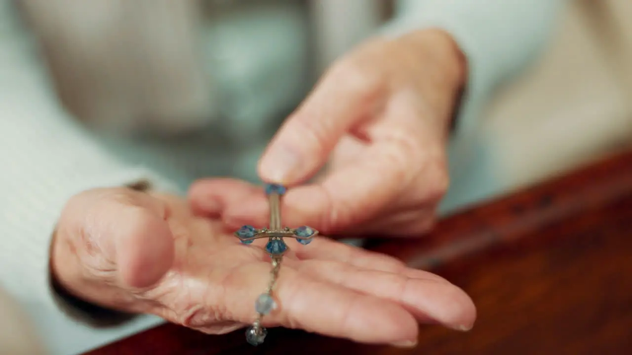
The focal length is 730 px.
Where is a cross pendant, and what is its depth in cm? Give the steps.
Location: (275, 227)
Edges: (264, 188), (287, 249)
Apparent span = √((287 - 264)² + (249 - 188)²) = 65 px
Real span ≈ 2.6 cm
Depth = focal length · real span / apparent span = 730 · 2.6 / 65 = 29.2 cm
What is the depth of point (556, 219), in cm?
34.3
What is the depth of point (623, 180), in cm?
36.0
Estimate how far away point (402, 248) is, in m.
0.325
